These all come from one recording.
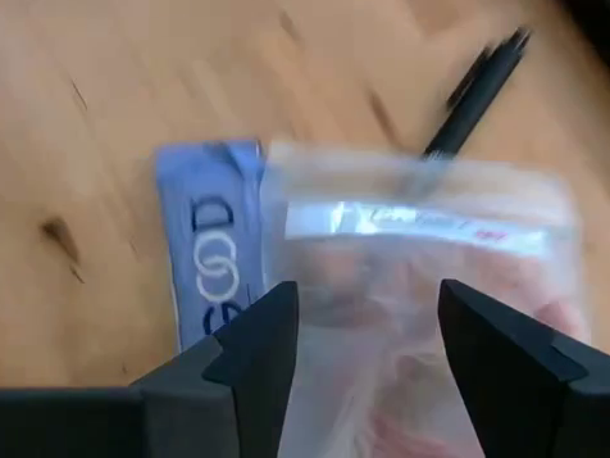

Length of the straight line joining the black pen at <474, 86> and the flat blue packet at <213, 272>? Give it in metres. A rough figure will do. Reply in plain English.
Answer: The distance separating the black pen at <474, 86> and the flat blue packet at <213, 272> is roughly 0.11 meters.
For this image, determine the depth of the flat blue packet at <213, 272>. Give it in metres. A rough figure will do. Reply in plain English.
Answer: In camera coordinates, the flat blue packet at <213, 272> has a depth of 0.13 meters.
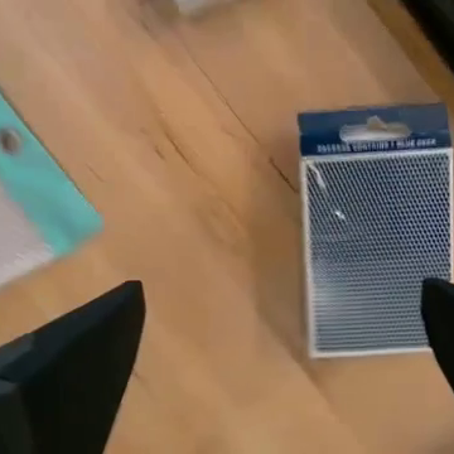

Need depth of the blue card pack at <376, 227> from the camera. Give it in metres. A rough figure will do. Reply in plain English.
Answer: The distance from the camera to the blue card pack at <376, 227> is 0.17 meters.
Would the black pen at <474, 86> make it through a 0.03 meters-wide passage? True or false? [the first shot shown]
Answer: true
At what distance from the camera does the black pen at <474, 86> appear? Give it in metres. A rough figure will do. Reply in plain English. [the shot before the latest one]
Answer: The z-distance from the camera to the black pen at <474, 86> is 0.15 meters.
